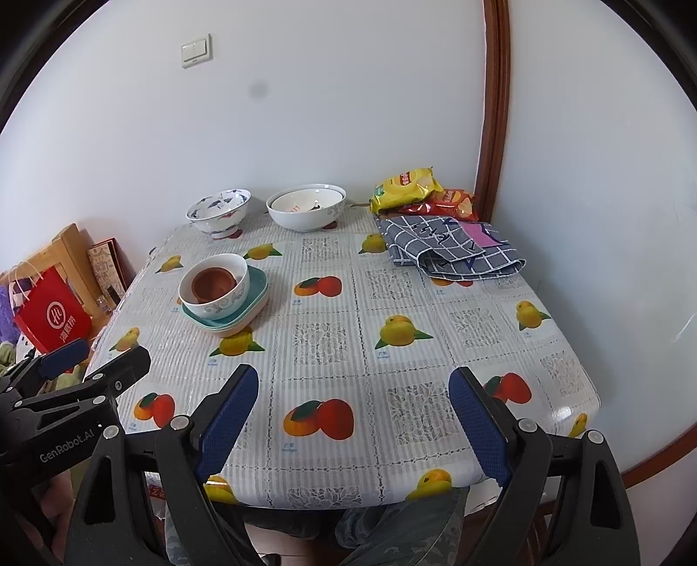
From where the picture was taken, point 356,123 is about 23.8 in away.
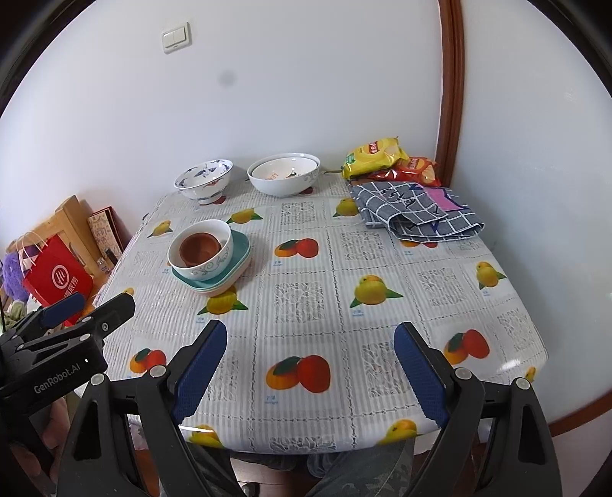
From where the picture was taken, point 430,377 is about 3.0 in away.
